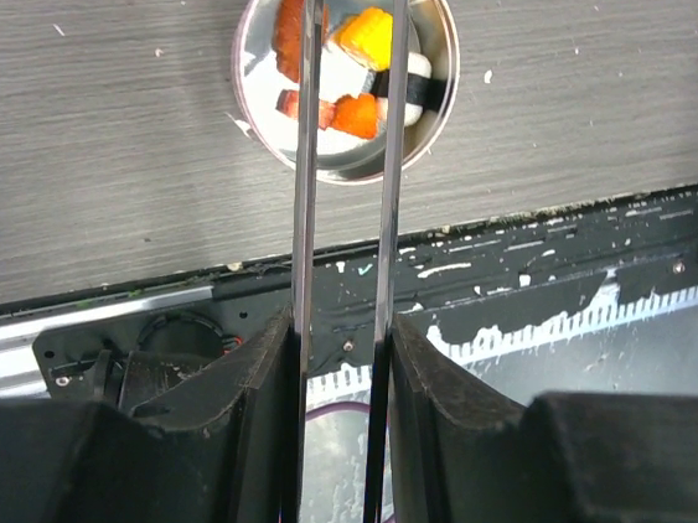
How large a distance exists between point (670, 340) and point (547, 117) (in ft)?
1.01

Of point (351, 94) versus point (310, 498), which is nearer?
point (351, 94)

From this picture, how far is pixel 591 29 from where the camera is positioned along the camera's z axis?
385 millimetres

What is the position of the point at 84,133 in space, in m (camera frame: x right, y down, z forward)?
(-0.172, -0.083, 0.312)

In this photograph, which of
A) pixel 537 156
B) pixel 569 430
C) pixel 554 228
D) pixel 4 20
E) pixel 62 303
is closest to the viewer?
pixel 569 430

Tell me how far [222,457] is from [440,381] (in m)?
0.05

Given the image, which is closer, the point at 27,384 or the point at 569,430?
the point at 569,430

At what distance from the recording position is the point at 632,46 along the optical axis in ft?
1.31

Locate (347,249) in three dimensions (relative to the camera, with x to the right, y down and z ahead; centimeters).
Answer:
(-0.1, -1.0, 39.6)

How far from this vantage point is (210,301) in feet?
1.22

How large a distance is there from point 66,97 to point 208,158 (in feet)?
0.31

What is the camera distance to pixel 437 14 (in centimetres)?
29.7

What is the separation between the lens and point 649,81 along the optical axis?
415 mm

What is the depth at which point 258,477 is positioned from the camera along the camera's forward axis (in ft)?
0.28

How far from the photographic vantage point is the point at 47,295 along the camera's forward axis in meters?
0.34

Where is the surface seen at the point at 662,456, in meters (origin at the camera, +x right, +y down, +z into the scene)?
(0.022, 0.014, 0.034)

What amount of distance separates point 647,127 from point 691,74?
0.184 ft

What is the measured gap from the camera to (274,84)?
331 millimetres

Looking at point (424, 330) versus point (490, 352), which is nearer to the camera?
point (424, 330)

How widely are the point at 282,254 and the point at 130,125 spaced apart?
0.454 feet

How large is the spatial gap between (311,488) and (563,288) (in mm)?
308

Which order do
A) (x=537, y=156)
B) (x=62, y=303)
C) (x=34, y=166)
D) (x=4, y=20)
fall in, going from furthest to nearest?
(x=537, y=156)
(x=62, y=303)
(x=34, y=166)
(x=4, y=20)

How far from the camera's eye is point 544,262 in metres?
0.45
